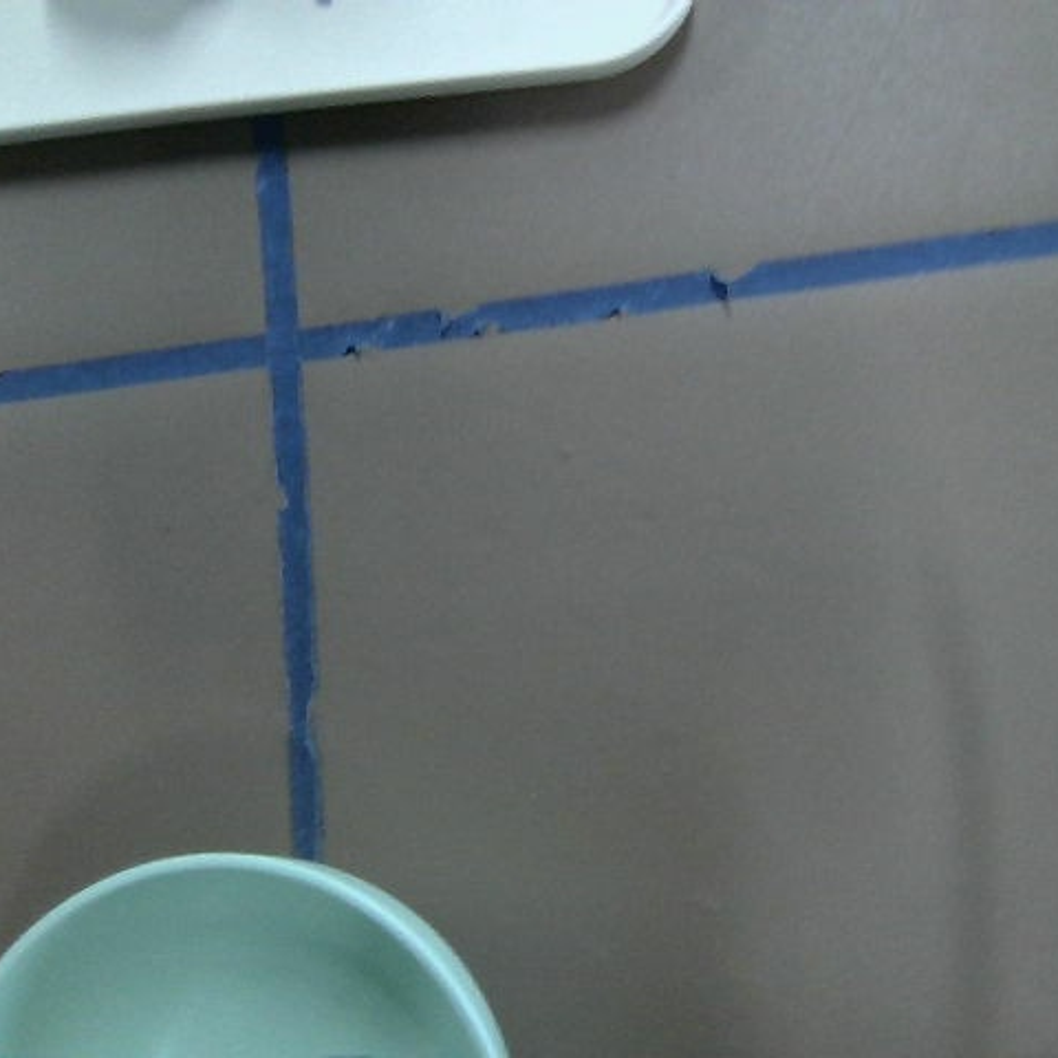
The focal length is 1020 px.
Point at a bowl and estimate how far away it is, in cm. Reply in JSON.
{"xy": [212, 953], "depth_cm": 26.0}
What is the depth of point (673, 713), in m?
0.275
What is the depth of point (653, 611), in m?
0.279
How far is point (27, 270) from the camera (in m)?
0.313
